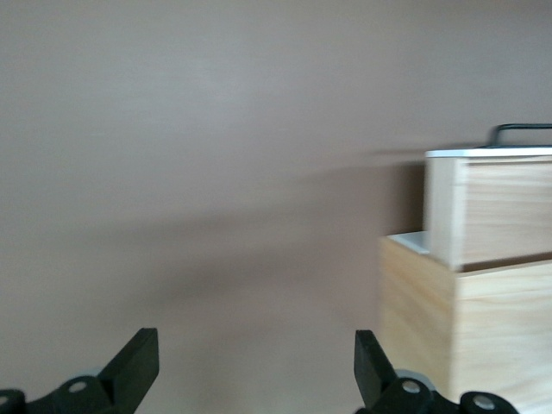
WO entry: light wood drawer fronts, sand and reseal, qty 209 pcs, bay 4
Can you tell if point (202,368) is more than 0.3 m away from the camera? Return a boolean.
True

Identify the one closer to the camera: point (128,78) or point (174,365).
Point (128,78).

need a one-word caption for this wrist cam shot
Furniture

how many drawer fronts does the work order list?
The work order lists 209 pcs.

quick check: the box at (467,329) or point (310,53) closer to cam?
The box at (467,329).

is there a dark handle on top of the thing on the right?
Yes, there is.

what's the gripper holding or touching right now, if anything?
Nothing, it's empty.

